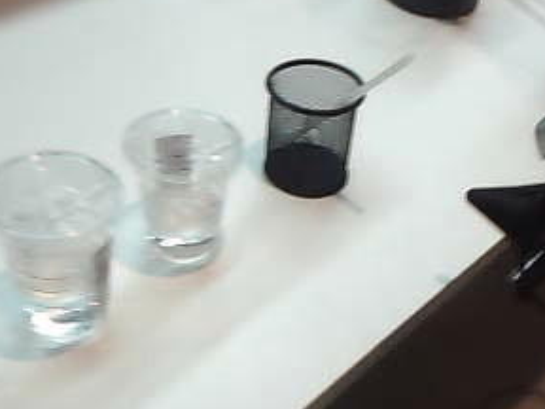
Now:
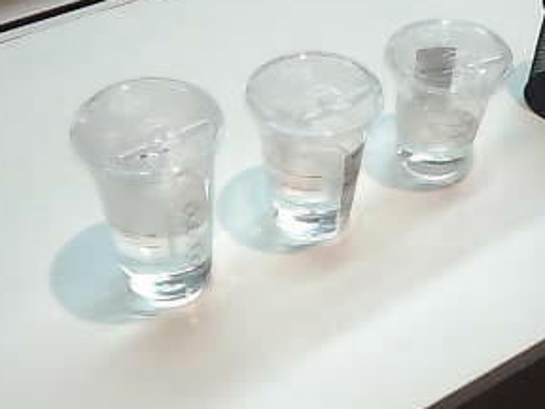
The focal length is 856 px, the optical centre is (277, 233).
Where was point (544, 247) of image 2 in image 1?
[298, 314]
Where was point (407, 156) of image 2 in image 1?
[159, 242]
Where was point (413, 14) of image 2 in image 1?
[151, 100]
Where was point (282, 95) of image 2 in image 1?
[17, 200]
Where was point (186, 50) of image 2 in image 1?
out of view
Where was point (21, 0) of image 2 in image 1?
out of view
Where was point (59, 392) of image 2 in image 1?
out of view
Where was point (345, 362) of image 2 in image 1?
out of view
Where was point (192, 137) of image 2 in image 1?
out of view
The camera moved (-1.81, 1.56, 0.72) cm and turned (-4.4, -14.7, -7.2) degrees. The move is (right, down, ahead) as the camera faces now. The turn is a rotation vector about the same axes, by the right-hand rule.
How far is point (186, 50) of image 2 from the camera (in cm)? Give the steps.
Match in image 1: out of view, so can't triangulate
Estimated depth ≈ 84.3 cm
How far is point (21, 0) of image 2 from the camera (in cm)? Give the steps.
Match in image 1: out of view, so can't triangulate
Estimated depth ≈ 90.0 cm
